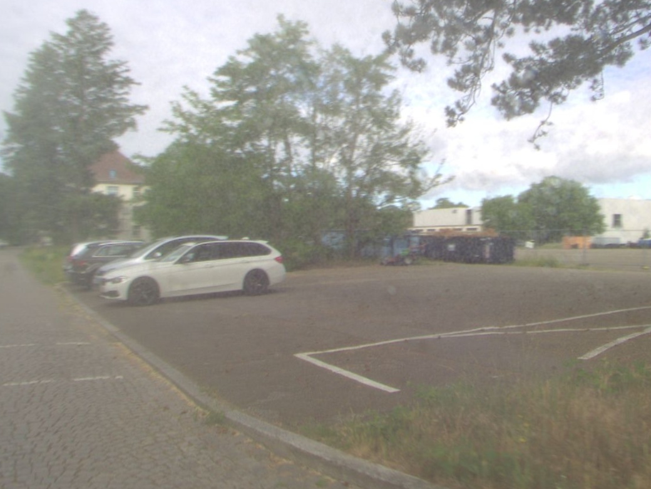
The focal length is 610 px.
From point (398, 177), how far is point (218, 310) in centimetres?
1562

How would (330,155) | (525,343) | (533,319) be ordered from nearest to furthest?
(525,343) < (533,319) < (330,155)

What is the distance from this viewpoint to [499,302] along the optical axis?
1285 cm

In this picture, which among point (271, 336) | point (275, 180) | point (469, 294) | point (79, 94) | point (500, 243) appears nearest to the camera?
point (271, 336)

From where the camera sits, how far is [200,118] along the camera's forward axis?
25.8 metres

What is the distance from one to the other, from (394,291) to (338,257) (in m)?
15.3

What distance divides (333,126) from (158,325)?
17.0 meters

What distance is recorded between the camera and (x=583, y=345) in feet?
26.1

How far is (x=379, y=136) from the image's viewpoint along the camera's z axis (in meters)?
30.7

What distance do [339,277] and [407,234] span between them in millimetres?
11554

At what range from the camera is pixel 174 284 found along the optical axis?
15148mm

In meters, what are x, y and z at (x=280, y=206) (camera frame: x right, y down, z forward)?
(-1.99, -1.64, 27.67)

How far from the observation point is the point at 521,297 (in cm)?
1354

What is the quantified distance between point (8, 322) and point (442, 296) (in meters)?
9.00

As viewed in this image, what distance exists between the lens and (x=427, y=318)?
36.4 ft

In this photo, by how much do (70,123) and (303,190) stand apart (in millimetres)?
61561

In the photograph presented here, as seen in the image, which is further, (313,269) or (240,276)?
(313,269)

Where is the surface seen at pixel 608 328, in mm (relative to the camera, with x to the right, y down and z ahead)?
(4469, 1271, 9412)

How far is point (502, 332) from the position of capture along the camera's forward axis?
925cm

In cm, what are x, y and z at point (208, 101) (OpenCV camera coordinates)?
(-506, -604, 2725)

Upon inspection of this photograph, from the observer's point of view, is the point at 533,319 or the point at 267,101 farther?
the point at 267,101

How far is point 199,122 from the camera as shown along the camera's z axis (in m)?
26.0

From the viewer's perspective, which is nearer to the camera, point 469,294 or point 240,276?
point 469,294
